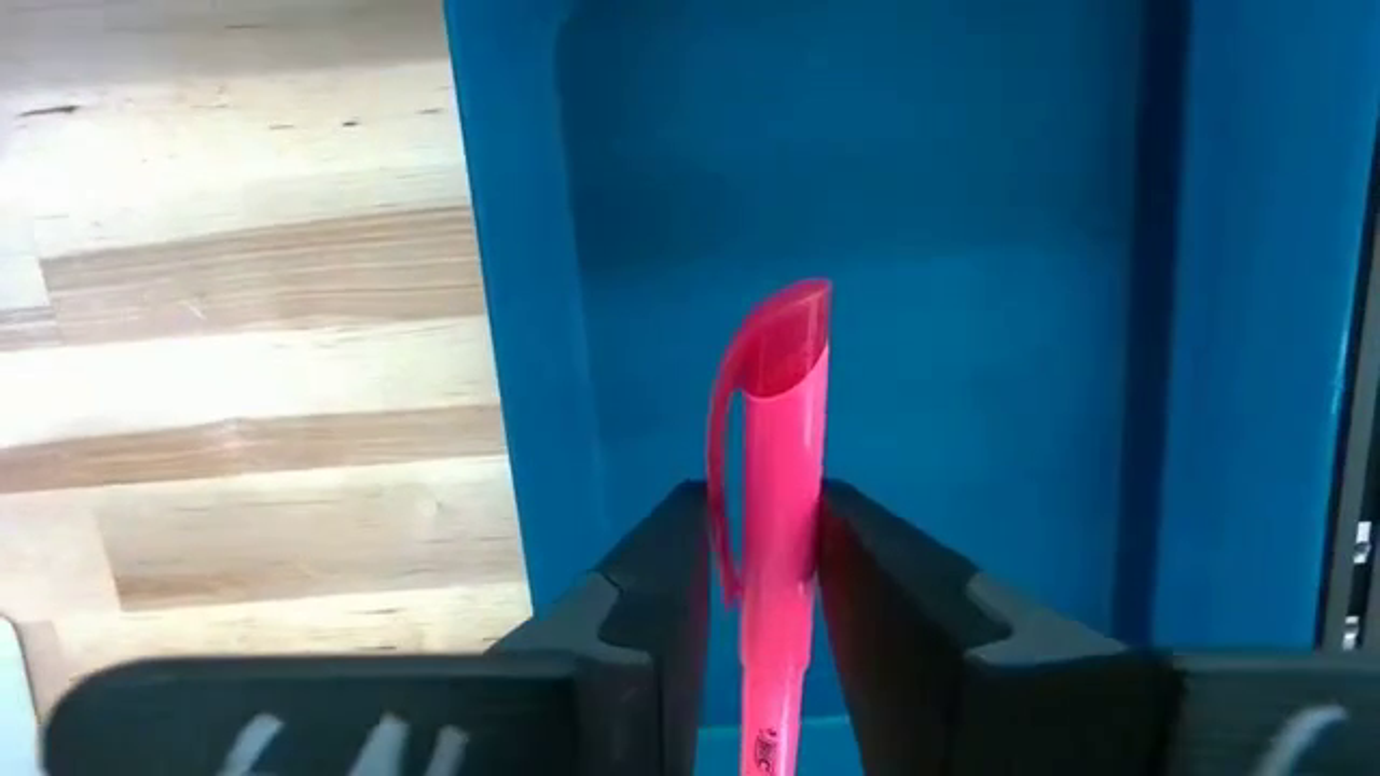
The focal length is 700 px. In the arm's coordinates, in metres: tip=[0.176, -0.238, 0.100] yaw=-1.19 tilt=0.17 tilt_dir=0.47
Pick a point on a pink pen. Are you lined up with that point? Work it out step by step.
Pink pen: at (773, 486)
Going straight down, the gripper lands at: (769, 507)
Offset right in the image ≈ -0.001 m
Offset up in the image ≈ 0.007 m
Image right, in the arm's axes = (cos(yaw), sin(yaw)) = (cos(-1.19), sin(-1.19)) = (0.372, -0.928)
Image up, in the arm's axes = (-sin(yaw), cos(yaw)) = (0.928, 0.372)
Move = offset right * image right + offset up * image up = -0.001 * (0.372, -0.928) + 0.007 * (0.928, 0.372) = (0.006, 0.004) m
Goal = tip + move = (0.176, -0.238) + (0.006, 0.004) = (0.182, -0.234) m
Distance to move = sqrt(0.006^2 + 0.004^2) = 0.007 m
Lined up (within 0.02 m)? 0.007 < 0.02, so yes
